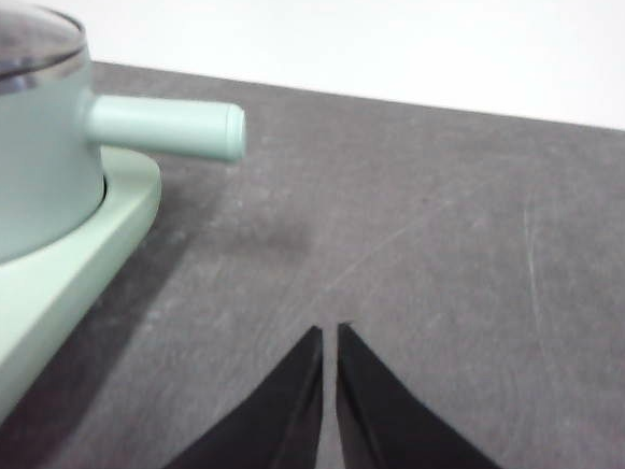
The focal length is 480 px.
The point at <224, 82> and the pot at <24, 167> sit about 51.3cm from each other.
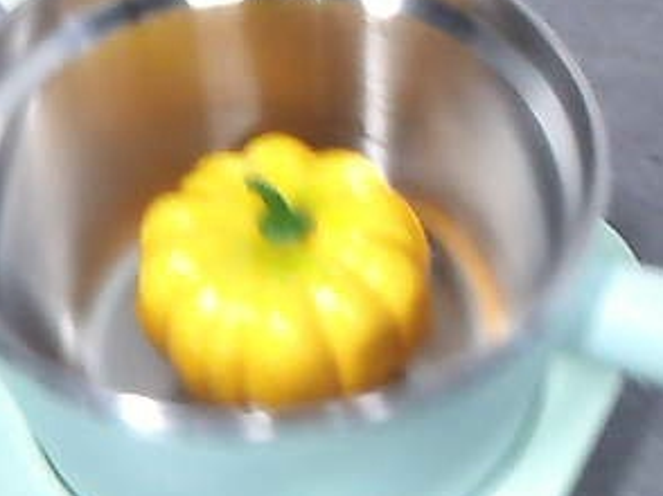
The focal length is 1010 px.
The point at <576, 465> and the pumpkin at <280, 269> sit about 10.3cm from each other.
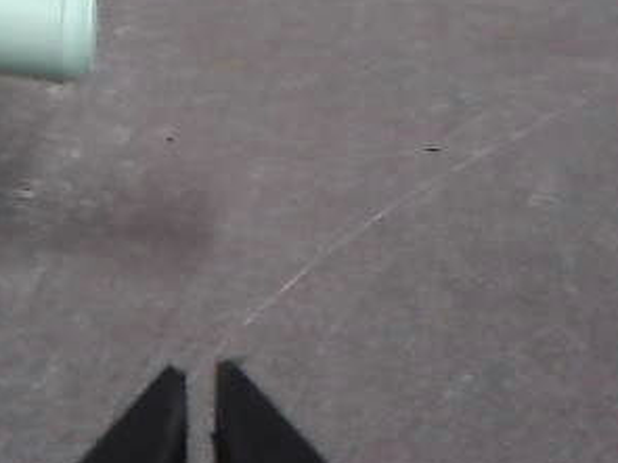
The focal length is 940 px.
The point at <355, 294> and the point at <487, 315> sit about 4.9cm from each other.
